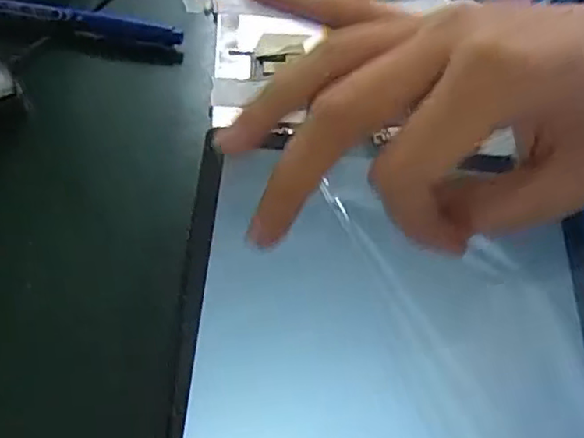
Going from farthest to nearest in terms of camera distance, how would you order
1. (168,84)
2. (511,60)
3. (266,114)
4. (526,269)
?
1. (168,84)
2. (526,269)
3. (266,114)
4. (511,60)

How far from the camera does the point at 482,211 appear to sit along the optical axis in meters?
0.190

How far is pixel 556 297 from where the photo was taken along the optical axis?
8.52 inches

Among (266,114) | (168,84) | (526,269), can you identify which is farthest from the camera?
(168,84)

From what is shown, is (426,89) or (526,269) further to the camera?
(526,269)

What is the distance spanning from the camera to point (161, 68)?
330 mm

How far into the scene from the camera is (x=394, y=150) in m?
0.173

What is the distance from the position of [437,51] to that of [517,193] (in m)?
0.048

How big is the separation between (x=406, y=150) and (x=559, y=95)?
0.043 meters

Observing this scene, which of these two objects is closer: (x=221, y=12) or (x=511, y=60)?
(x=511, y=60)

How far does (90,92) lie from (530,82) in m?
0.231

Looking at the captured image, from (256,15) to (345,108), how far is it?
0.603ft

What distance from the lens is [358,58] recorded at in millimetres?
188

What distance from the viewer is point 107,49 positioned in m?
0.324

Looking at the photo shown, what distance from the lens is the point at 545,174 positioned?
0.186 metres

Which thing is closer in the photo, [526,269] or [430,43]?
[430,43]

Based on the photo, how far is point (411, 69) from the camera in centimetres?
18.0

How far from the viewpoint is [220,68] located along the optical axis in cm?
32.0

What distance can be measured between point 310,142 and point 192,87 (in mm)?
168

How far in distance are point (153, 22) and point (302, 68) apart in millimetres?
163

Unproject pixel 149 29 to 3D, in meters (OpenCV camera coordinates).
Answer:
(-0.074, -0.097, 0.322)

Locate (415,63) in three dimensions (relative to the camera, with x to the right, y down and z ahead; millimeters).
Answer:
(34, -43, 180)

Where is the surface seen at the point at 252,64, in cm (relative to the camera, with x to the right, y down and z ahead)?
(-2.1, -7.8, 32.0)
